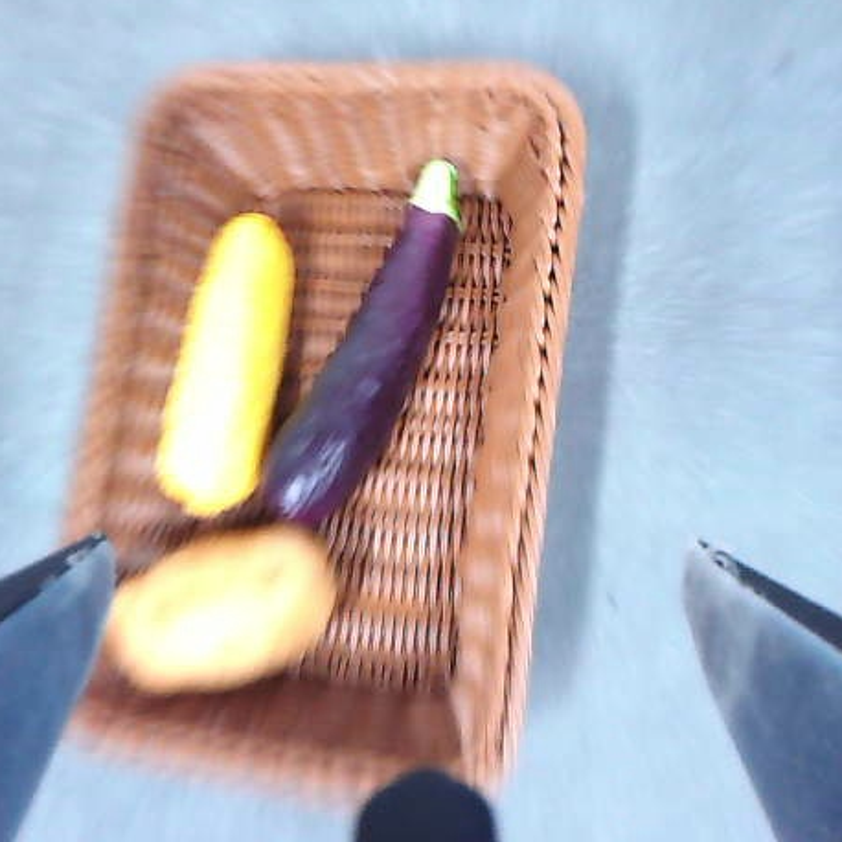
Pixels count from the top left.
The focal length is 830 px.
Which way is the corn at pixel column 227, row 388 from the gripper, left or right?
left
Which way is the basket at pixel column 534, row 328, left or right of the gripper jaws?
right
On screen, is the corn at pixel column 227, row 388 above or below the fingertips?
above
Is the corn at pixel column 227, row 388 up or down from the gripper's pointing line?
down
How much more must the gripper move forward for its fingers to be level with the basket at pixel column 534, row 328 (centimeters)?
18.4 cm
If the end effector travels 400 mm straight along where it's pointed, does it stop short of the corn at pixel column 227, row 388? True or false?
false
